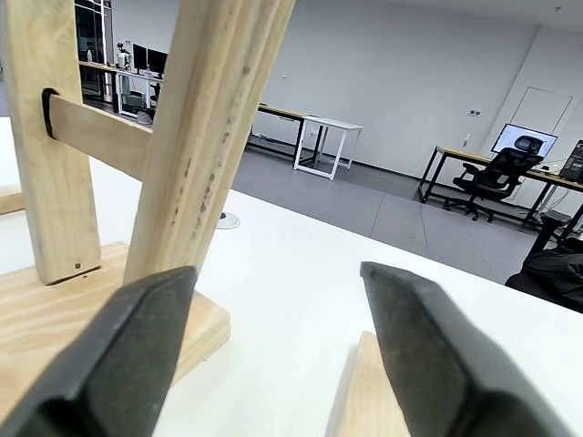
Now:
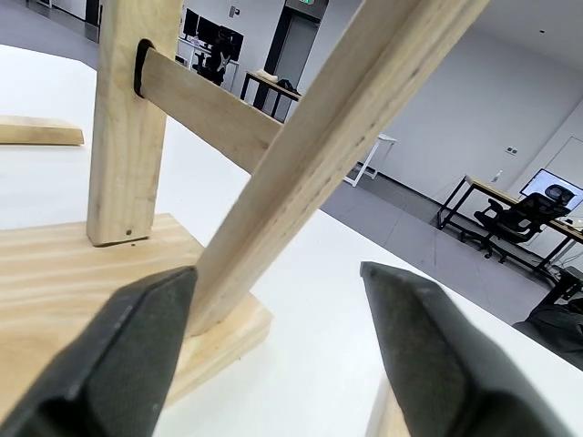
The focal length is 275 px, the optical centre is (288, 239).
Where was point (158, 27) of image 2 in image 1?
[57, 75]
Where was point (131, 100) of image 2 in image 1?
[48, 144]
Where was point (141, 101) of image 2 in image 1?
[57, 143]
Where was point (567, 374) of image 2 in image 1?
[545, 311]
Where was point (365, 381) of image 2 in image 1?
[335, 355]
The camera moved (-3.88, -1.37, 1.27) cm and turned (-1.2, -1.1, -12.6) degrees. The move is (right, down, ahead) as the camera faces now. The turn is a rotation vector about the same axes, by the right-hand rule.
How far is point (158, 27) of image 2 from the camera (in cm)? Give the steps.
Same point in image 1: (57, 75)
Lens distortion: small
With the camera's turn undone = (57, 75) rotated by (1.2, 1.1, 12.6) degrees = (104, 23)
Shift in x = 104 - 158 = -54 px
Pixels from centre = 104 - 288 = -184 px
Depth = (focal length × move right - pixels from centre × move ahead) / shift = (275 × (-3.88) - (-184) × 1.27) / (-54) = (-1067 - (-233.68)) / (-54) = -833.32 / (-54) = 15.4 cm
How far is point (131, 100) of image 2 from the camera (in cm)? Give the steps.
Same point in image 1: (48, 144)
Lens distortion: small
With the camera's turn undone = (48, 144) rotated by (1.2, 1.1, 12.6) degrees = (82, 90)
Shift in x = 82 - 131 = -49 px
Pixels from centre = 82 - 288 = -206 px
Depth = (focal length × move right - pixels from centre × move ahead) / shift = (275 × (-3.88) - (-206) × 1.27) / (-49) = (-1067 - (-261.62)) / (-49) = -805.38 / (-49) = 16.4 cm
